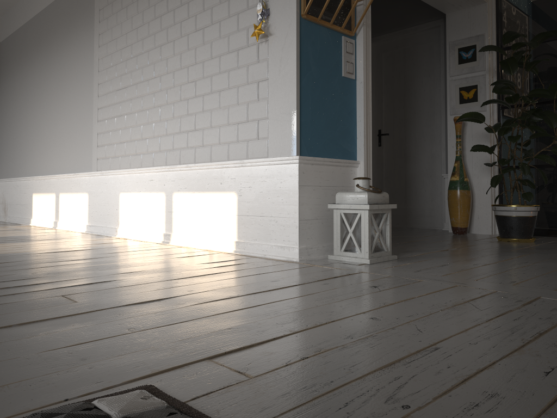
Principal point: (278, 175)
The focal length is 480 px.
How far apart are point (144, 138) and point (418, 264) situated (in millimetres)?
2423

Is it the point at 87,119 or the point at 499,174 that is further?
the point at 87,119

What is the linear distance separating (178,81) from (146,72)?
1.65ft

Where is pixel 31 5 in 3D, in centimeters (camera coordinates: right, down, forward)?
(-316, -218, 616)

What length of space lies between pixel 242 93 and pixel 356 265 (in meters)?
1.30

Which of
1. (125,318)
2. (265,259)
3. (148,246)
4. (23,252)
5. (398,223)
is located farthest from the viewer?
(398,223)

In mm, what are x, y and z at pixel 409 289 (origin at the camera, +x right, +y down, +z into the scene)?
(522, 449, 1911)

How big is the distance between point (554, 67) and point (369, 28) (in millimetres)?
2189

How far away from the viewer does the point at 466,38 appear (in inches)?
188

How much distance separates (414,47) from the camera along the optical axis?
5.60 m

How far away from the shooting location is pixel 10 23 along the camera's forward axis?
681cm

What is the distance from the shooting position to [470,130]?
4.72 meters

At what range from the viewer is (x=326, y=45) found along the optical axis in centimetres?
295

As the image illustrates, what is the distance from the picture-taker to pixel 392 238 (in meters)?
4.13

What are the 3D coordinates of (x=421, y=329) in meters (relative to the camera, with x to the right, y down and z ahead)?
(0.40, 0.43, 1.35)

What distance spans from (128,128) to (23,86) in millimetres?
3075

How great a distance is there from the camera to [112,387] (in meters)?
0.95

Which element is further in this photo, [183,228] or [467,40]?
[467,40]

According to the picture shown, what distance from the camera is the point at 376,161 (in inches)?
233

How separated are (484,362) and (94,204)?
13.9 feet

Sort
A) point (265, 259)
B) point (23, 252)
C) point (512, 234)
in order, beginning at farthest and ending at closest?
point (512, 234) → point (23, 252) → point (265, 259)

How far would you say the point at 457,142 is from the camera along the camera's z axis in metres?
4.58
